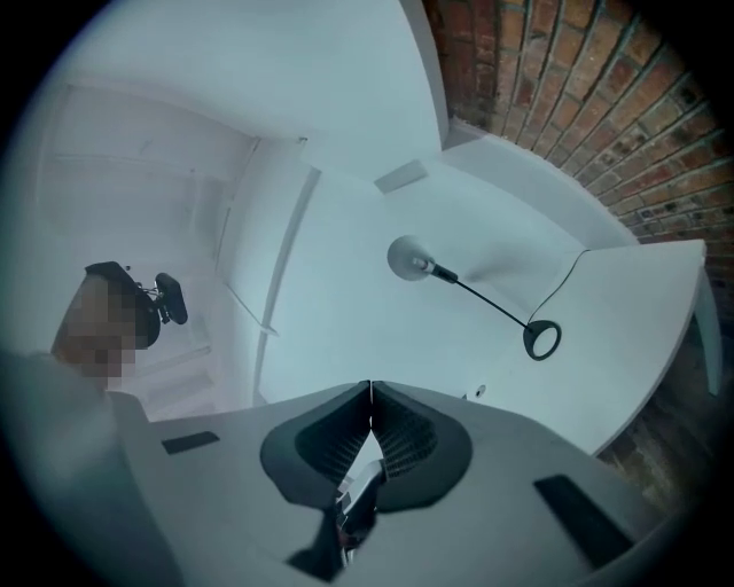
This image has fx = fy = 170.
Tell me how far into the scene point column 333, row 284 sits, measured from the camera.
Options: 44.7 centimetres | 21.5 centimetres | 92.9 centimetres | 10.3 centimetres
92.9 centimetres
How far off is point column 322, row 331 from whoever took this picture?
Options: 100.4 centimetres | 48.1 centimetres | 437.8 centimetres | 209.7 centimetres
100.4 centimetres
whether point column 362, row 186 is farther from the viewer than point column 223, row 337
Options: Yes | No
No
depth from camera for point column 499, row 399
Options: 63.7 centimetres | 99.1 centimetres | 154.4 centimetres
63.7 centimetres
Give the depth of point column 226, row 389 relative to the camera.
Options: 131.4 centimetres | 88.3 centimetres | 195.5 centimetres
195.5 centimetres
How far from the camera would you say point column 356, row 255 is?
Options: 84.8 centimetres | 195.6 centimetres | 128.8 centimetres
84.8 centimetres
